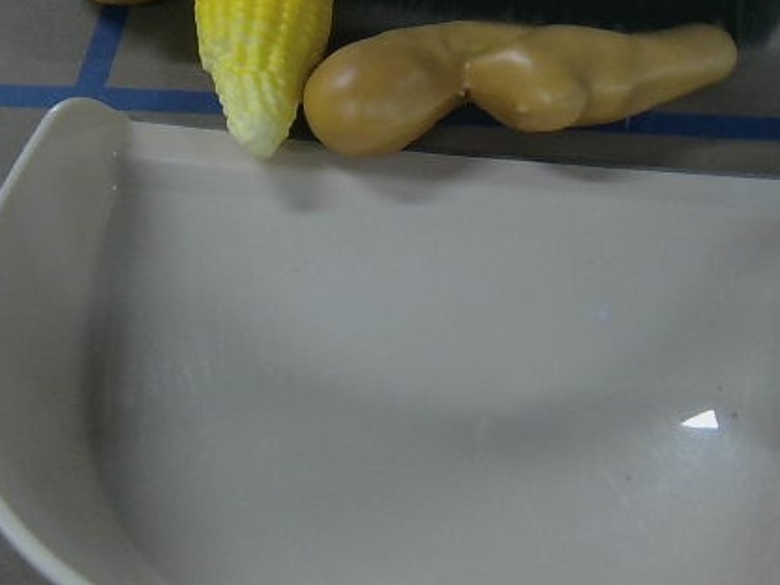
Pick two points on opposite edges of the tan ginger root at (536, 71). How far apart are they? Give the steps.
Physical span: about 12.7 cm
Endpoints: (305, 103), (734, 44)
Span in pixels = sqrt((734 - 305)^2 + (103 - 44)^2) = 433 px
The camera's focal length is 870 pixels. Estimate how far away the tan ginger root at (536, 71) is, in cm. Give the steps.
Depth = focal length * physical span / span in pixels = 870 * 12.7 / 433 = 25.5 cm
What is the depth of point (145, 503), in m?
0.21
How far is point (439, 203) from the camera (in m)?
0.26
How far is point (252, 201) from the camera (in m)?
0.26
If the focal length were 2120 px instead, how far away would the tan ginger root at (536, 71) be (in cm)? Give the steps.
Depth = focal length * physical span / span in pixels = 2120 * 12.7 / 433 = 62.2 cm
